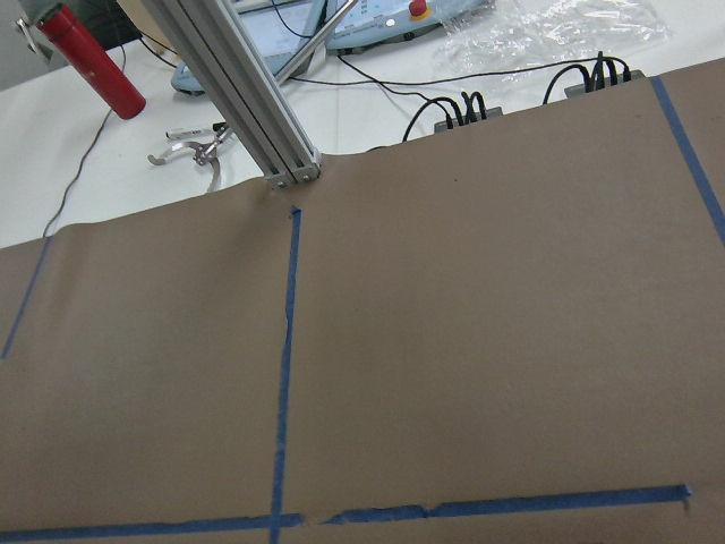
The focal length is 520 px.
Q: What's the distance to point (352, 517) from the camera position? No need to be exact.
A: 16 in
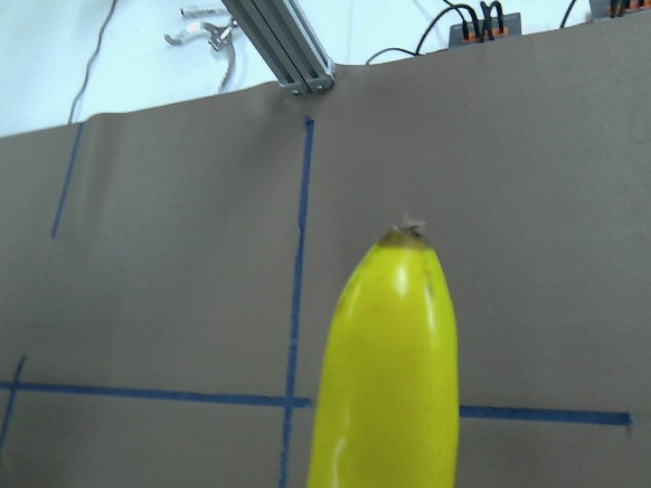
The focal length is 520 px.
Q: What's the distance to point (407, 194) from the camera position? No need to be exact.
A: 22 in
